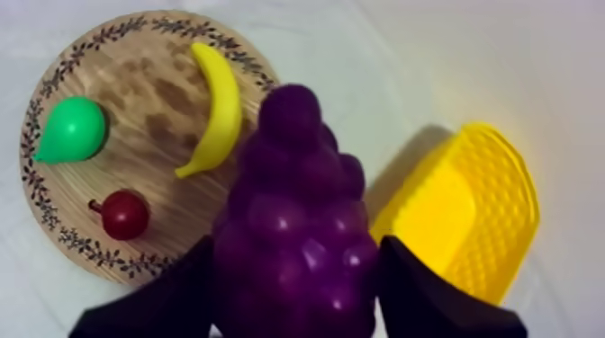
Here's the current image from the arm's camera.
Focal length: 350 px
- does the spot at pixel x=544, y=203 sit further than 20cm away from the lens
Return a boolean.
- True
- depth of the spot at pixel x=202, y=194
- The spot at pixel x=202, y=194 is at a depth of 34.6cm.
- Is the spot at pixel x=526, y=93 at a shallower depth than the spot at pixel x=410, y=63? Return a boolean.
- True
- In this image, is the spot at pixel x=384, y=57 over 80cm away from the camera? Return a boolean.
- False
